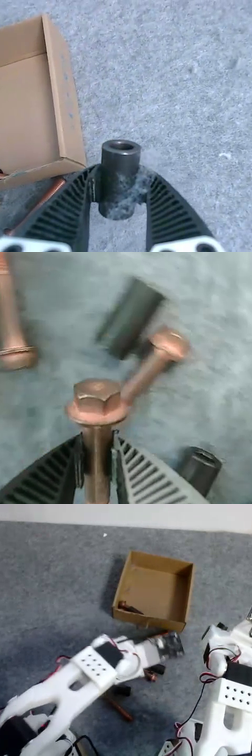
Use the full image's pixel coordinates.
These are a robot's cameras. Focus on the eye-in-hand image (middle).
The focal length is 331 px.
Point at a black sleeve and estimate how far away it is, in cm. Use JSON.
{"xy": [131, 317], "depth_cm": 14.6}
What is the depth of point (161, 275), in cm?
16.0
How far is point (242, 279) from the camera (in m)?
0.153
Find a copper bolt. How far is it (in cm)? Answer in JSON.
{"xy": [96, 411], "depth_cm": 10.8}
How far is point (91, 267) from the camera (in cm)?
16.6
